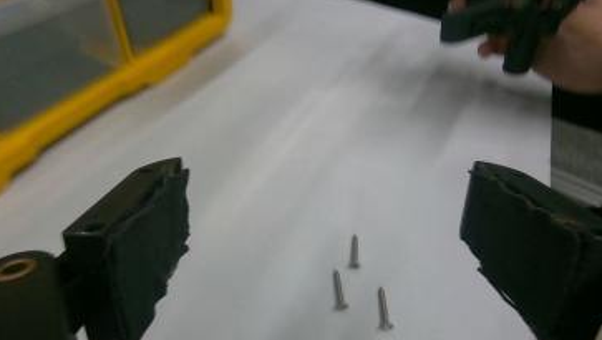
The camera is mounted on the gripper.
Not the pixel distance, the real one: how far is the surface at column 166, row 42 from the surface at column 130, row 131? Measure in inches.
about 4 inches
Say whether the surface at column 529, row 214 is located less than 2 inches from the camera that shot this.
nope
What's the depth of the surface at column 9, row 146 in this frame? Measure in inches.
about 9 inches
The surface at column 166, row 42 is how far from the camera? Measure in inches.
about 13 inches
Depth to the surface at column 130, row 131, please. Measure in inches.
about 11 inches
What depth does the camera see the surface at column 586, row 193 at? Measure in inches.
about 45 inches
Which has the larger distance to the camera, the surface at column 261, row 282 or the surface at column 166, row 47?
the surface at column 166, row 47
